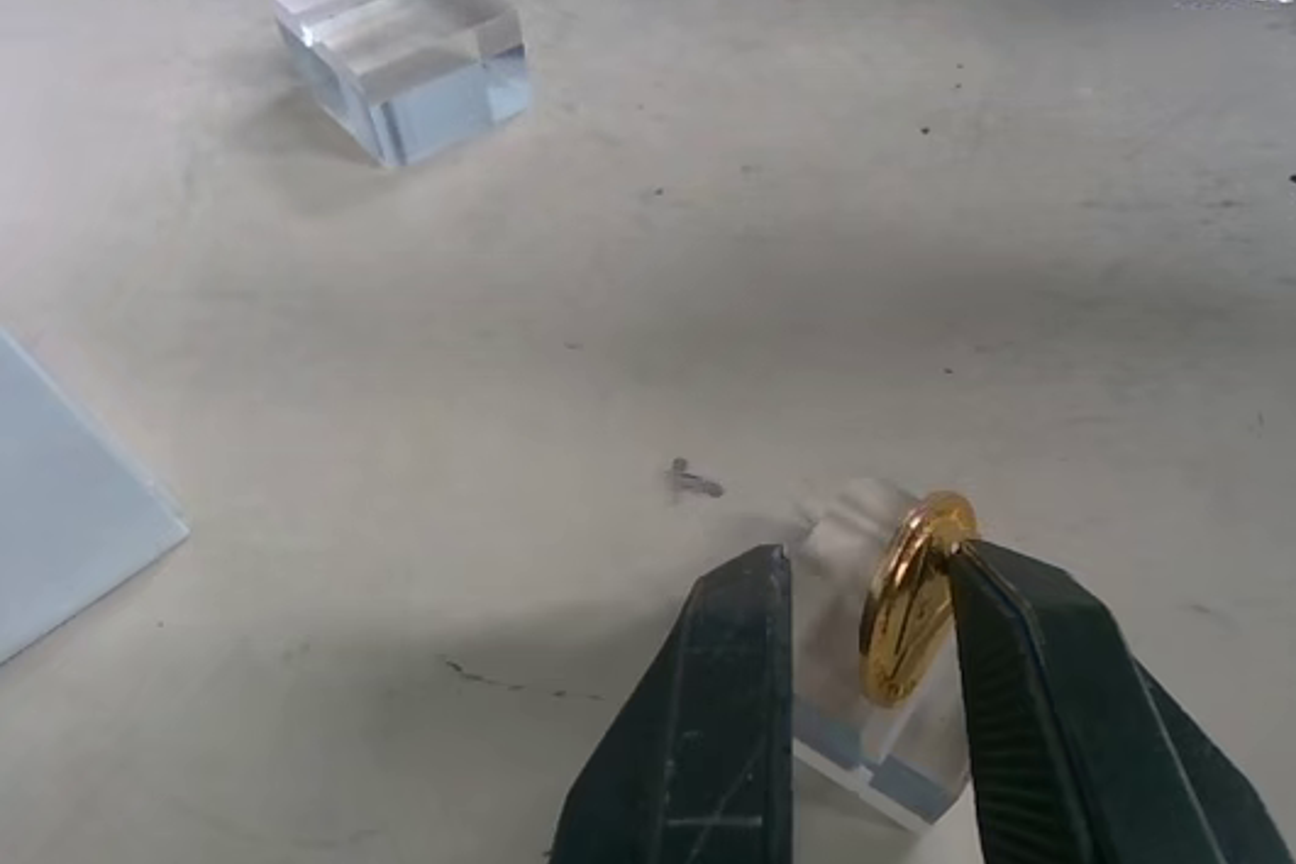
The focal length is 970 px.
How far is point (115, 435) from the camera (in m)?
0.131
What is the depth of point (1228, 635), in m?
0.129
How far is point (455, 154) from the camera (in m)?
0.167
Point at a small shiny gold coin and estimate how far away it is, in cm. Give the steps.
Position in the image: (914, 594)
Opposite edges: (876, 704), (947, 491)
Apparent span = √((947 - 876)² + (704 - 491)²) = 225 px
True span ≈ 2.4 cm
Distance from the camera = focal length · true span / apparent span = 970 · 2.4 / 225 = 10.3 cm
